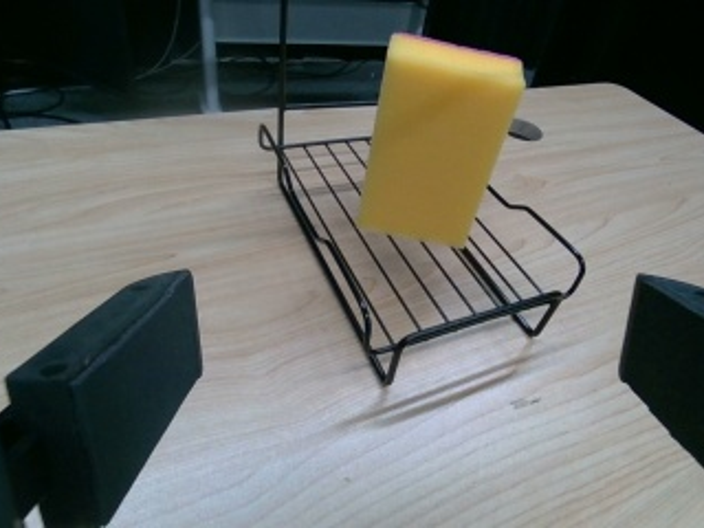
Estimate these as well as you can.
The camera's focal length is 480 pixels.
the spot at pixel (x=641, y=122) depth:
567 millimetres
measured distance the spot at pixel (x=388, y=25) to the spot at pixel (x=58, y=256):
1786 millimetres
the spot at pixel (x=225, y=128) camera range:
428 millimetres
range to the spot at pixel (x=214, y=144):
409 millimetres
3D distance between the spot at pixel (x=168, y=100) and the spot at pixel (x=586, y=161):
1606 millimetres
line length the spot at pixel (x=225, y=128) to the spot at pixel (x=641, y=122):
486 millimetres
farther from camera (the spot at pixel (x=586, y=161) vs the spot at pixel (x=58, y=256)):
the spot at pixel (x=586, y=161)
